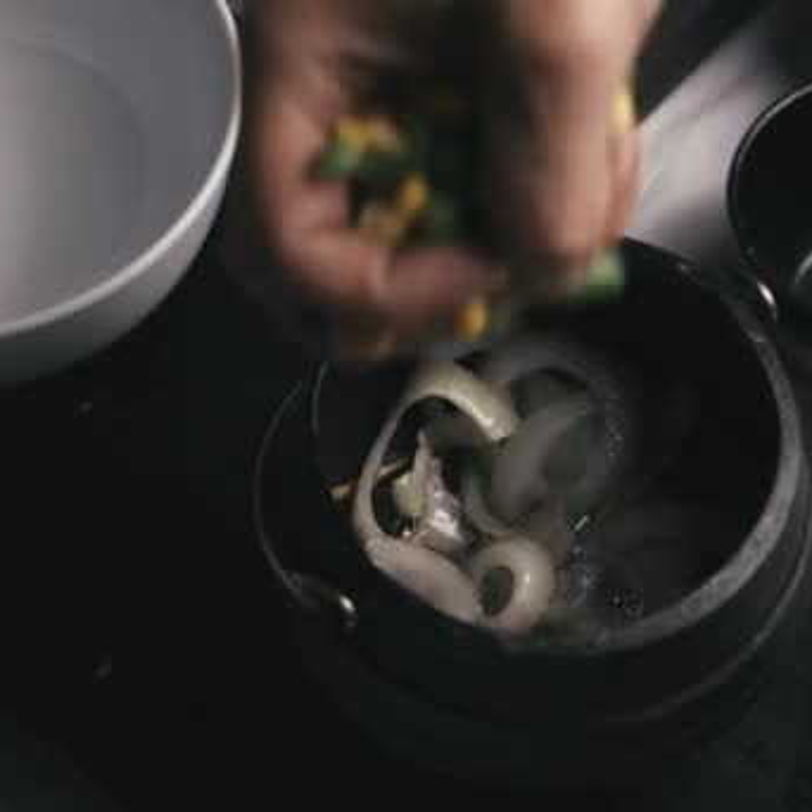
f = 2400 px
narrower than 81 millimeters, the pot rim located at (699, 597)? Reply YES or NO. NO
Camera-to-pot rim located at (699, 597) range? 718 millimeters
